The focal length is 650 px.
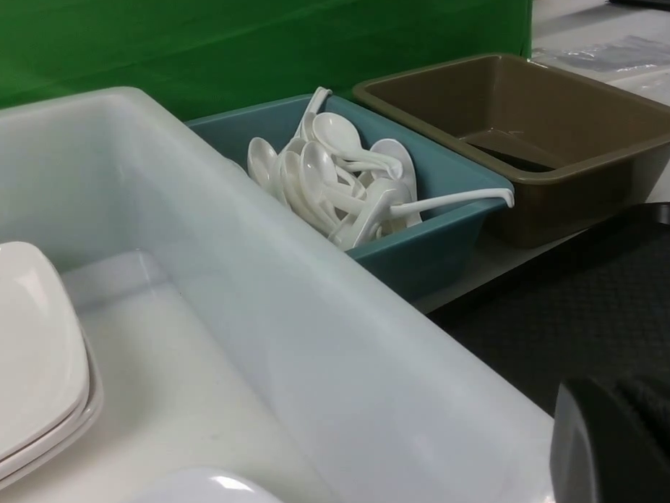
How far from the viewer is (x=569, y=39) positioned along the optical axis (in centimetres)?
118.5

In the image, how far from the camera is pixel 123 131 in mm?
547

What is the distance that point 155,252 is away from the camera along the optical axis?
1.903 feet

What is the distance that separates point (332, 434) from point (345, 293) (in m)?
0.093

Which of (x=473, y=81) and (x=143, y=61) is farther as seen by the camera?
(x=473, y=81)

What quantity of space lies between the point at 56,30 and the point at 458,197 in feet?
1.168

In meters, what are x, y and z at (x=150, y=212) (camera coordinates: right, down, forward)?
(-0.154, -0.033, 0.552)

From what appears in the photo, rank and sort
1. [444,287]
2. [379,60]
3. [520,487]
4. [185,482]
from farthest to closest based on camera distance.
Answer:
1. [379,60]
2. [444,287]
3. [185,482]
4. [520,487]

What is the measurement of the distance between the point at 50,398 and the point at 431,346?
0.251 metres

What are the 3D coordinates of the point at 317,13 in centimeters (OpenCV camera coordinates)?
(-1.8, -24.4, 67.5)

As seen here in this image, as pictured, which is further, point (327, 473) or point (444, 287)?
point (444, 287)

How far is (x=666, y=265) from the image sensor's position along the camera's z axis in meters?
0.562

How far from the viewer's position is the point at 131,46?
1.924 ft

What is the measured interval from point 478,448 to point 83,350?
0.287 metres

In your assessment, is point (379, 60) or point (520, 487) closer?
point (520, 487)

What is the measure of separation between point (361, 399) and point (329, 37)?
485 millimetres

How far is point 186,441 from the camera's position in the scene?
41.7 cm

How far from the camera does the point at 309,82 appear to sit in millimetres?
706

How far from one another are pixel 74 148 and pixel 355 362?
1.161 feet

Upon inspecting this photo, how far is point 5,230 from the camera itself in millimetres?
539

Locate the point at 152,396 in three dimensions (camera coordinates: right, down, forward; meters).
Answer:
(-0.125, 0.099, 0.452)

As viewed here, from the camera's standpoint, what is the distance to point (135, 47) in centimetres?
58.9

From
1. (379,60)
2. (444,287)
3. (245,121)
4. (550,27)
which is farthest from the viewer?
(550,27)
